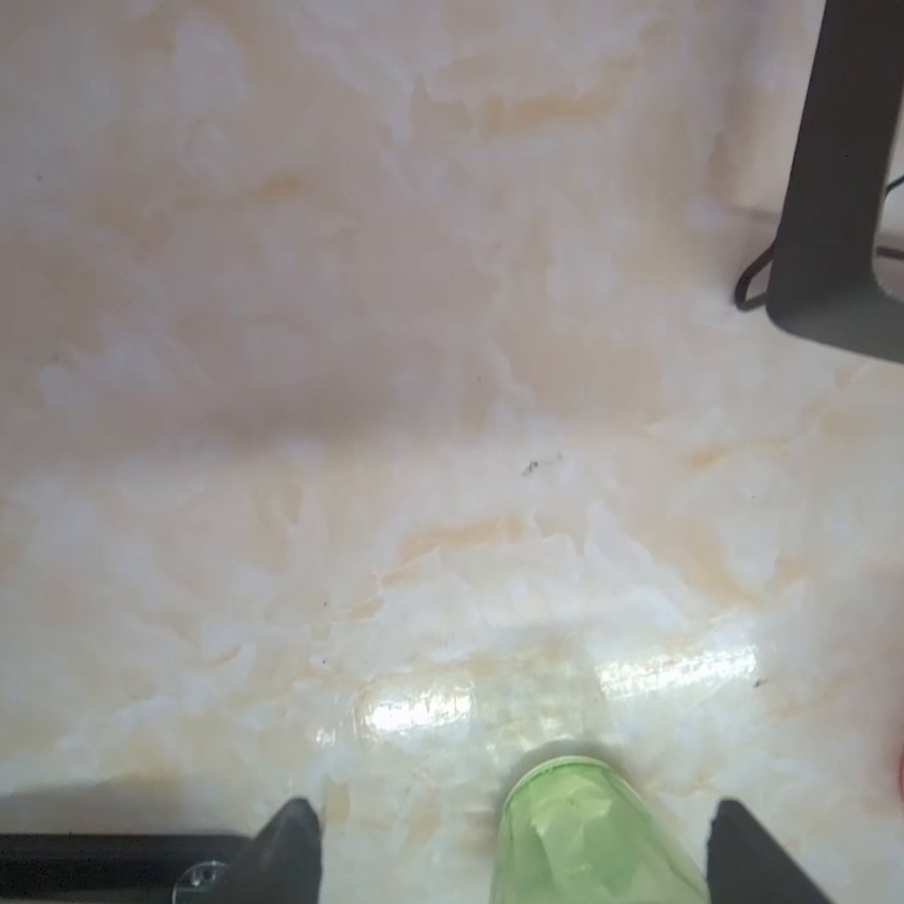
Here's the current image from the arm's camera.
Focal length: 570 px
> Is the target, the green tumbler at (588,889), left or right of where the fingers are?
That's right.
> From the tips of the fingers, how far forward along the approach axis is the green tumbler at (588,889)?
Around 35 millimetres to go.
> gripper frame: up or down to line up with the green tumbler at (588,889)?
You'd move down.
